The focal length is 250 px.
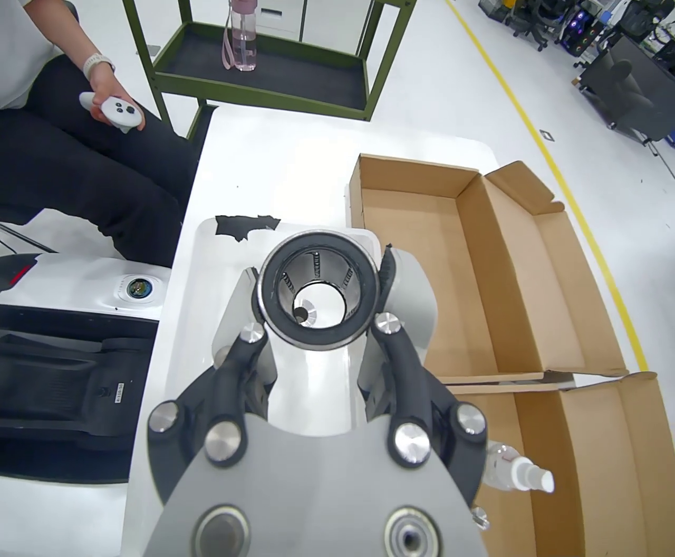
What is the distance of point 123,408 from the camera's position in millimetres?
521

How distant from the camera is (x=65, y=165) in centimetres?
41.7

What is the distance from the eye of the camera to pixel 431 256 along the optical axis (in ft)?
1.320

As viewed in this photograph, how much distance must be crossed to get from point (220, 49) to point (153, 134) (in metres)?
0.563

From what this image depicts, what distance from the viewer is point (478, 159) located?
52.4 centimetres

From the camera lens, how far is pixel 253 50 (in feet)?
2.621

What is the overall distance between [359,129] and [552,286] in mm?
460

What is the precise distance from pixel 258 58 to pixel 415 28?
2.187m

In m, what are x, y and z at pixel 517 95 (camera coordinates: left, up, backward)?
(-1.584, 1.446, -1.972)

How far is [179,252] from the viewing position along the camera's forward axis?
1.124 feet

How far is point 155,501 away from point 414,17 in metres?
3.462

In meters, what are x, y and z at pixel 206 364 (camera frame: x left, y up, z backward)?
(0.144, -0.115, -0.293)

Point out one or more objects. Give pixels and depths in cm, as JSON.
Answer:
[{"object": "pink bottle", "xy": [239, 37], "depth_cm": 75.0}, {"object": "green metal shelf", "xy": [263, 78], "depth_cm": 81.0}]

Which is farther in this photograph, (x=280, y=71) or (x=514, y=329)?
(x=280, y=71)

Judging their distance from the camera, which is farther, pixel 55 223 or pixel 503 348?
pixel 55 223

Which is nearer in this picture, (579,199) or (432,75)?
(579,199)

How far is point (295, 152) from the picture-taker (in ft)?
1.477

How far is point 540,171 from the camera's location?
157.7cm
